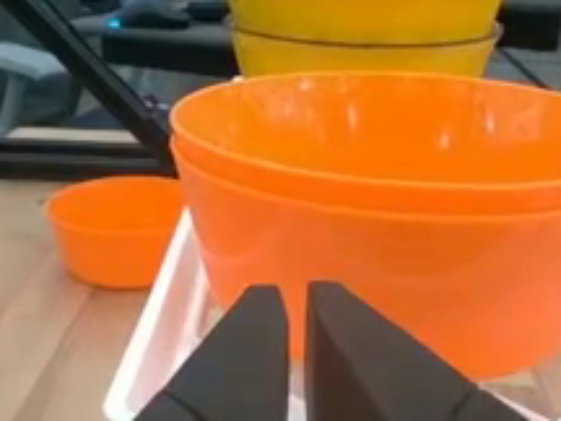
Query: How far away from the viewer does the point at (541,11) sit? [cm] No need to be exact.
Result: I'd say 100 centimeters.
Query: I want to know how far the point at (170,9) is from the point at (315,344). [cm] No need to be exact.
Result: Best guess: 128 centimeters.
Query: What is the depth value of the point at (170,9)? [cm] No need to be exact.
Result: I'd say 131 centimeters.
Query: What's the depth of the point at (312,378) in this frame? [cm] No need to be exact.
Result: Its depth is about 10 centimeters.
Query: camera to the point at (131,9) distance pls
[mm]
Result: I'd say 1320 millimeters.
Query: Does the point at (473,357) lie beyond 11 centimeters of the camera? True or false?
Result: True
